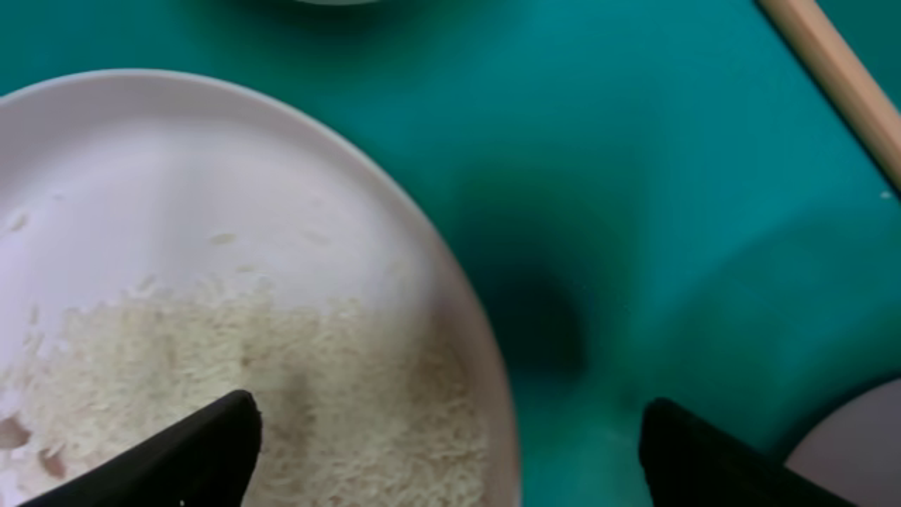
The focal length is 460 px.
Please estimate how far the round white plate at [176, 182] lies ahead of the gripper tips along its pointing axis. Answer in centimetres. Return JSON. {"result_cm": 5.0}
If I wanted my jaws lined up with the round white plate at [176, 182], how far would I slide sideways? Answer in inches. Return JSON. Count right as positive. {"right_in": -2.9}
